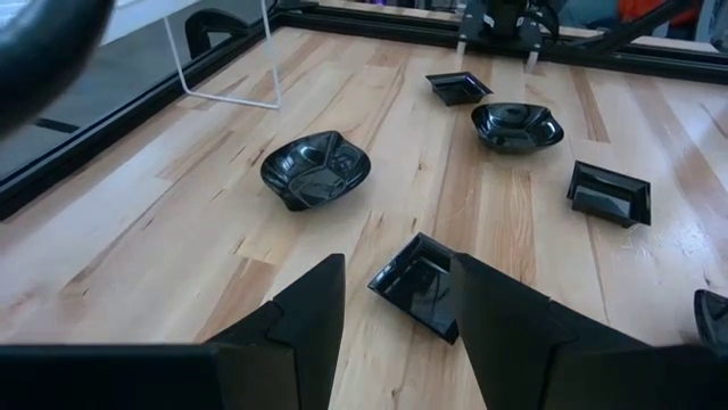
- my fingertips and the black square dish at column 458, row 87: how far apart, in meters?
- 0.398 meters
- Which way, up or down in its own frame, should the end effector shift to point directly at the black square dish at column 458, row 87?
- Up
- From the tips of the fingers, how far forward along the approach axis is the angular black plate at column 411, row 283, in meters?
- 0.118 meters
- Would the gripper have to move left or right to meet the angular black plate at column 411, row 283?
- Right
